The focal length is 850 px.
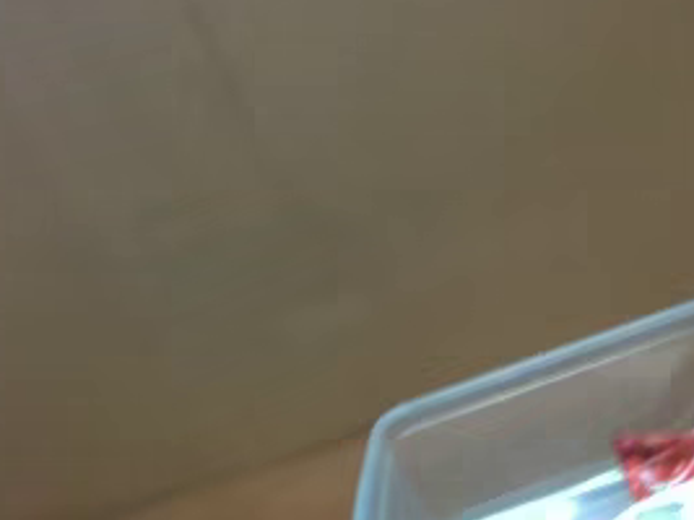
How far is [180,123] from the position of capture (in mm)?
651

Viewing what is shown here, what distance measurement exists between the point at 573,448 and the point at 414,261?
210mm

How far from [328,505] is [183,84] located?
0.33 m

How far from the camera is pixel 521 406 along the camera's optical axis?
0.51 meters

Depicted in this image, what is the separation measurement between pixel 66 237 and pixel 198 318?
0.12 m

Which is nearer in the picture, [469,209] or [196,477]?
[469,209]

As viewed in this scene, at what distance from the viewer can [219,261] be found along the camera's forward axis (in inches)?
27.21

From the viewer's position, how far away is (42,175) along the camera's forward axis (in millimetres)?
681

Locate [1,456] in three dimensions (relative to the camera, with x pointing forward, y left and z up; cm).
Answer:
(79.4, 29.9, -17.5)

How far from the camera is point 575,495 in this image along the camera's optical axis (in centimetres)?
52.3

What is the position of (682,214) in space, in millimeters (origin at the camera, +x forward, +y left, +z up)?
(627, -260, 36)

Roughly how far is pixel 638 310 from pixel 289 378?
29.7 cm

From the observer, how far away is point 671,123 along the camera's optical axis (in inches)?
23.74

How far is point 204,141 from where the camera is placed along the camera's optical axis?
2.148ft

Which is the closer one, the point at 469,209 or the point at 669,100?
the point at 669,100

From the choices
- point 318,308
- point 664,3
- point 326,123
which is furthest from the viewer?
point 318,308

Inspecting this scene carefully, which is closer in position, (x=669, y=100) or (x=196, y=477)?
(x=669, y=100)

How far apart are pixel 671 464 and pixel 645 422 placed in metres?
0.04

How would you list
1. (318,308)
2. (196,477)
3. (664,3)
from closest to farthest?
1. (664,3)
2. (318,308)
3. (196,477)

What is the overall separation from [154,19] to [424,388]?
1.143ft

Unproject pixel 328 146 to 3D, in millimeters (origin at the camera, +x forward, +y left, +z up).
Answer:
(644, 10, 83)

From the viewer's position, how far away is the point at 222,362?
728mm

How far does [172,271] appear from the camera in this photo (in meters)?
0.70
